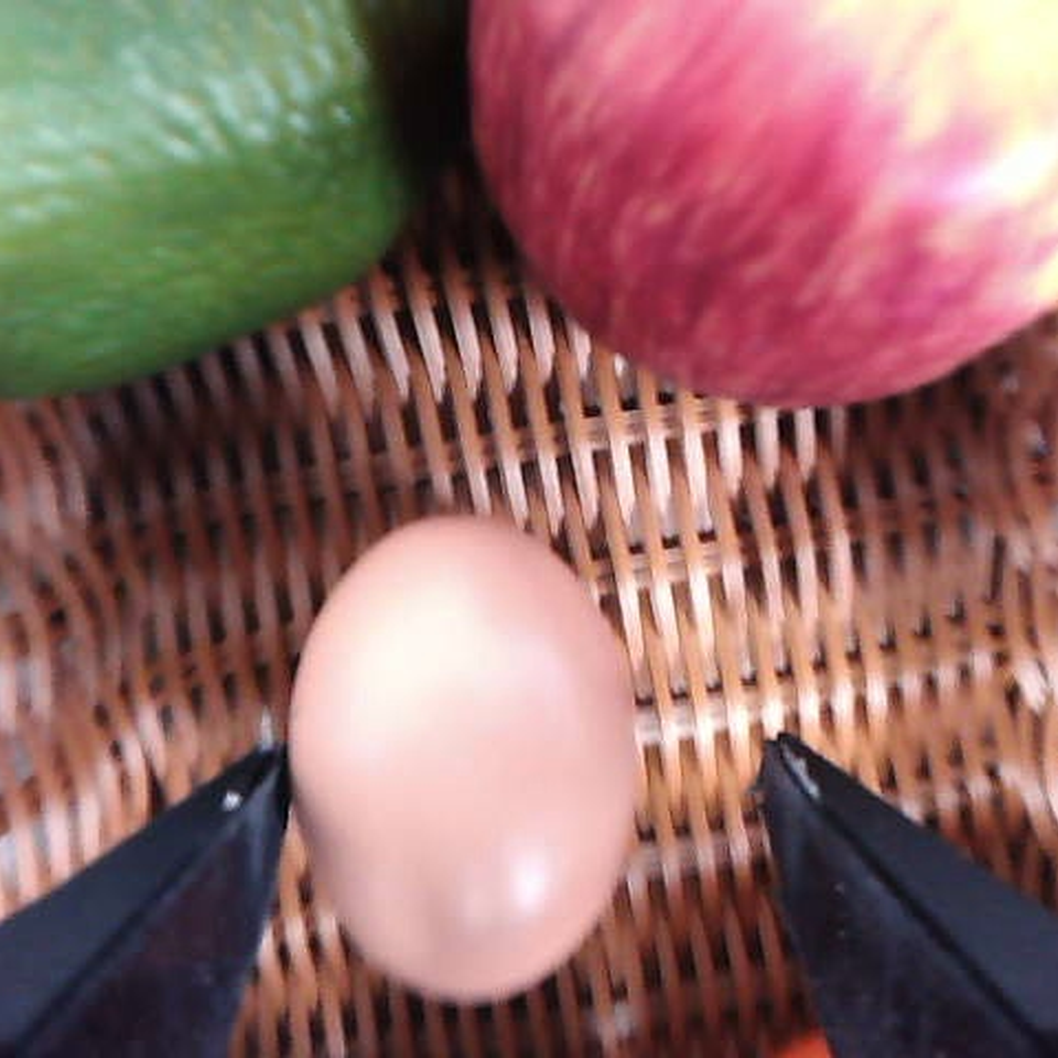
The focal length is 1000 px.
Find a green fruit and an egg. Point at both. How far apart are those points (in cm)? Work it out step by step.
Green fruit: at (71, 192), depth ≈ 9.4 cm
Egg: at (461, 732), depth ≈ 10.9 cm
Difference across the image ≈ 6.4 cm
Depth difference = 10.9 - 9.4 = 1.5 cm
Distance = √(difference across the image² + depth difference²) = √(6.4² + 1.5²) = 6.6 cm
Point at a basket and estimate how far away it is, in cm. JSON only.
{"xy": [946, 583], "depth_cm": 14.4}
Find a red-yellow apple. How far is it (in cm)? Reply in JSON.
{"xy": [790, 199], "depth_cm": 7.4}
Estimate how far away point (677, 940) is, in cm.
15.5
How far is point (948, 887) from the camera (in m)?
0.09
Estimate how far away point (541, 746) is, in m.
0.11
